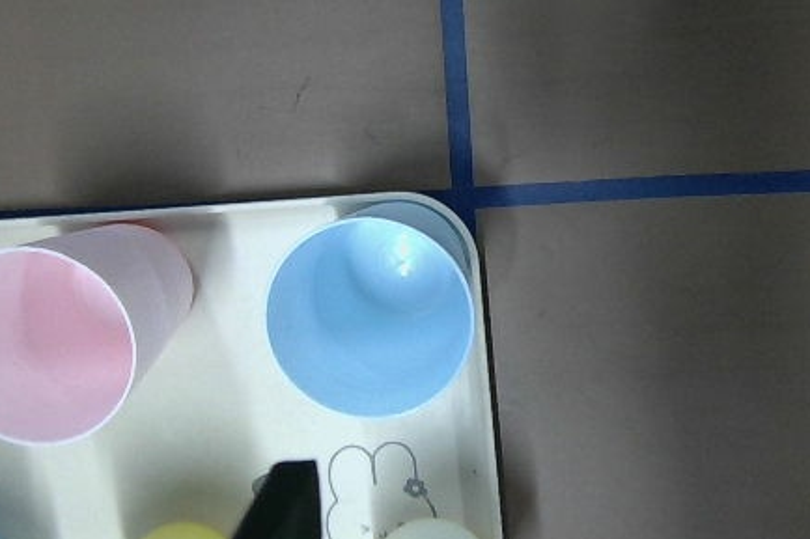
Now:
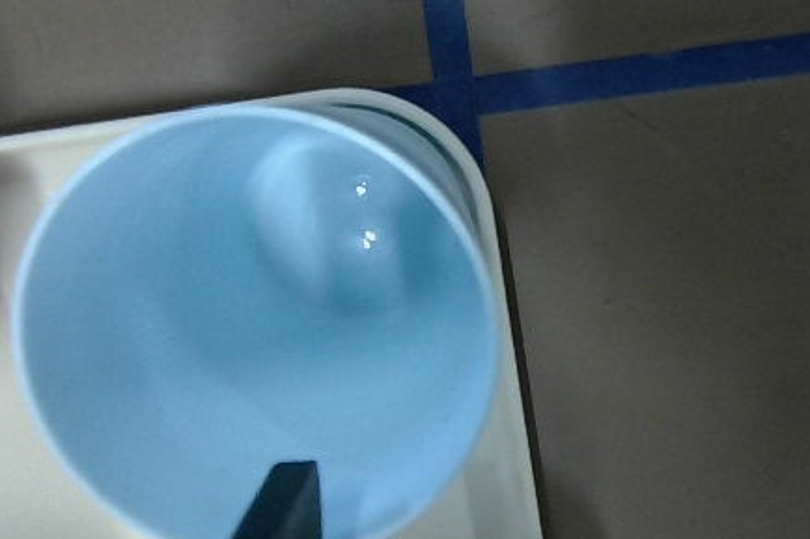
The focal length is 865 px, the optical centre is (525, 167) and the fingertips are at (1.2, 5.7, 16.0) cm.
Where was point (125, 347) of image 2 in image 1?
[296, 319]
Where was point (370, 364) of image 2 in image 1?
[405, 339]
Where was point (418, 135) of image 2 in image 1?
[442, 219]
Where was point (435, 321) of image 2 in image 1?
[440, 319]
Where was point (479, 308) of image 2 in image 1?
[466, 315]
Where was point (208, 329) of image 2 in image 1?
[327, 314]
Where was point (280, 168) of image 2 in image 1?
[365, 232]
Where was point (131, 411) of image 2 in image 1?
[299, 348]
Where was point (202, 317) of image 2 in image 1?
[324, 308]
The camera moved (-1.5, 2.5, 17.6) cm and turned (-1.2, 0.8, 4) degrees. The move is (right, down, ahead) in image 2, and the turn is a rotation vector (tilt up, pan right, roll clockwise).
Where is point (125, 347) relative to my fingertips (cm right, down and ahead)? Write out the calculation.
Match in image 1: (296, 319)
Lens distortion: small
Without the rotation = (296, 319) rotated by (1.2, -0.8, -4) degrees = (294, 317)
Shift in x = 294 − 125 = 169 px
Pixels from centre = 294 − 525 = -231 px
Depth = (focal length × move right − pixels from centre × move ahead) / shift = (865 × (-1.5) − (-231) × 17.6) / 169 = (-1297.5 − (-4065.6)) / 169 = 2768.1 / 169 = 16.4 cm
Right of the camera = (x − centre x) × depth / focal length = (125 − 525) × 16.4 / 865 = -7.6 cm
Down from the camera = (y − centre y) × depth / focal length = (347 − 167) × 16.4 / 865 = 3.4 cm
From the fingertips = (right, down, depth) − fingertips = (-7.6, 3.4, 16.4) − (1.2, 5.7, 16.0) = (-8.8, -2.3, 0.4) cm
Between the fingers? no
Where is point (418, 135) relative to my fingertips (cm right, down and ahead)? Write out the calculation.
Match in image 1: (442, 219)
Lens distortion: small
Without the rotation = (442, 219) rotated by (1.2, -0.8, -4) degrees = (433, 207)
Shift in y = 207 − 135 = 72 px
Pixels from centre = 207 − 167 = 40 px
Depth = (focal length × move down − pixels from centre × move ahead) / shift = (865 × 2.5 − 40 × 17.6) / 72 = (2162.5 − 704) / 72 = 1458.5 / 72 = 20.3 cm
Right of the camera = (x − centre x) × depth / focal length = (418 − 525) × 20.3 / 865 = -2.5 cm
Down from the camera = (y − centre y) × depth / focal length = (135 − 167) × 20.3 / 865 = -0.8 cm
From the fingertips = (right, down, depth) − fingertips = (-2.5, -0.8, 20.3) − (1.2, 5.7, 16.0) = (-3.7, -6.5, 4.3) cm
Between the fingers? no
